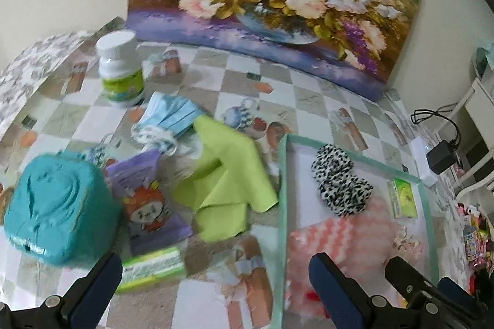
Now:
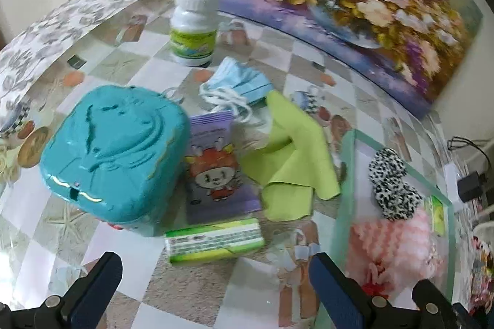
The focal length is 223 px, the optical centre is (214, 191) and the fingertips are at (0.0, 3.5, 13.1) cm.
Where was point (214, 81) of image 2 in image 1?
[144, 119]
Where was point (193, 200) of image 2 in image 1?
[132, 235]
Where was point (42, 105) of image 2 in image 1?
[6, 167]
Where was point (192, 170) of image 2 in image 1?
[127, 209]
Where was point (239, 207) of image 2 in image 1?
[173, 235]
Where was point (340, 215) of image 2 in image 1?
[281, 224]
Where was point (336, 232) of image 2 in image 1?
[279, 241]
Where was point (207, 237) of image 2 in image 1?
[142, 266]
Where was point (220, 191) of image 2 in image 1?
[152, 224]
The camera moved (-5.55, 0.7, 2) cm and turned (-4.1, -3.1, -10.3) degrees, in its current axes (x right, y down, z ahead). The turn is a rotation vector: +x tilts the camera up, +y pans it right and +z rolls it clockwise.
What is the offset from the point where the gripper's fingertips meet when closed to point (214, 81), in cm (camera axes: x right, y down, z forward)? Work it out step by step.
In image 1: (144, 119)
Lens distortion: too large to triangulate
Depth ≈ 24.3 cm
Right of the camera ≈ 0.0 cm
Down from the camera ≈ -13.1 cm
Offset = (right, down, depth) - fingertips = (0.0, -13.1, 24.3) - (0.0, 3.5, 13.1) = (0.0, -16.6, 11.2) cm
Between the fingers? no
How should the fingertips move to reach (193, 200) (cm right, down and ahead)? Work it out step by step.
In image 1: (132, 235)
Lens distortion: too large to triangulate
Depth ≈ 18.7 cm
Right of the camera = (x - centre x) × depth / focal length = (193 - 214) × 18.7 / 223 = -1.8 cm
Down from the camera = (y - centre y) × depth / focal length = (200 - 191) × 18.7 / 223 = 0.8 cm
Offset = (right, down, depth) - fingertips = (-1.8, 0.8, 18.7) - (0.0, 3.5, 13.1) = (-1.8, -2.7, 5.6) cm
Between the fingers? no
